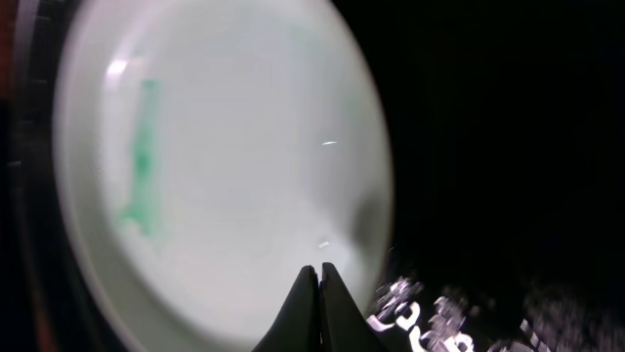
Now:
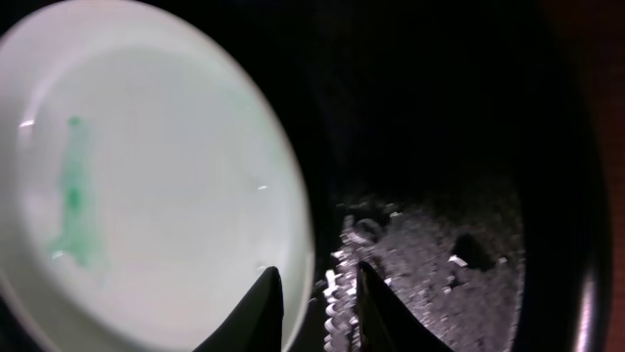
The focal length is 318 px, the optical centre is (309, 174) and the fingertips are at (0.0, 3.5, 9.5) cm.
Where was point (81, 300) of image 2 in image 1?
[143, 271]
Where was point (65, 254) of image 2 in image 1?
[131, 222]
